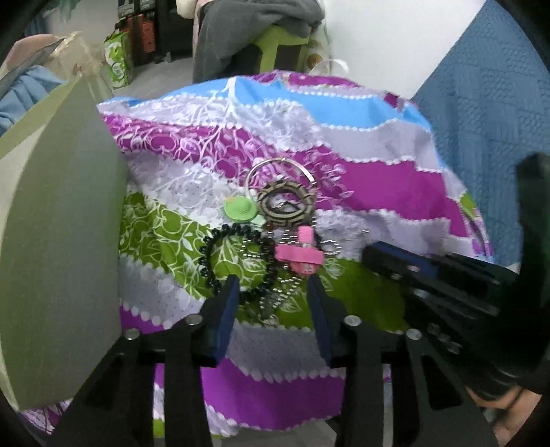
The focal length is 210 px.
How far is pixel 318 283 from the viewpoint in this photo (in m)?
0.11

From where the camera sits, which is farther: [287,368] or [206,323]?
[287,368]

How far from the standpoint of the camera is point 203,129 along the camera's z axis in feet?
0.57

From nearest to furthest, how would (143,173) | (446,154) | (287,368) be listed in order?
1. (287,368)
2. (143,173)
3. (446,154)

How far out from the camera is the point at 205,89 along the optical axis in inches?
8.35

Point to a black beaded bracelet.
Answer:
[237,261]

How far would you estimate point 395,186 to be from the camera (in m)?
0.16

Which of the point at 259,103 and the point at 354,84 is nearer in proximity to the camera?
the point at 259,103

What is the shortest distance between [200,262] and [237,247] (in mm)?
28

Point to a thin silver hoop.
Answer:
(280, 169)

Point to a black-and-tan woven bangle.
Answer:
(286, 206)

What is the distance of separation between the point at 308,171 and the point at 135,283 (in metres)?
0.17

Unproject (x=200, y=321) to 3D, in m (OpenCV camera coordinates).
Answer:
(-0.029, 0.039, 0.076)

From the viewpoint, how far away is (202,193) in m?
0.15

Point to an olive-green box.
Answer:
[62,240]

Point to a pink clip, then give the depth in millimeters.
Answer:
(300, 256), 140 millimeters

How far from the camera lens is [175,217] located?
0.14 m

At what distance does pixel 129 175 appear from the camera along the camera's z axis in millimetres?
150

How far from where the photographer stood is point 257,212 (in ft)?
0.52

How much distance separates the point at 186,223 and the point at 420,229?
0.22 meters

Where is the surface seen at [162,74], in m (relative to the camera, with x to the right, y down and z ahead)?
(-0.660, -0.908, 0.887)

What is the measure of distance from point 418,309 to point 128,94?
1.35 metres
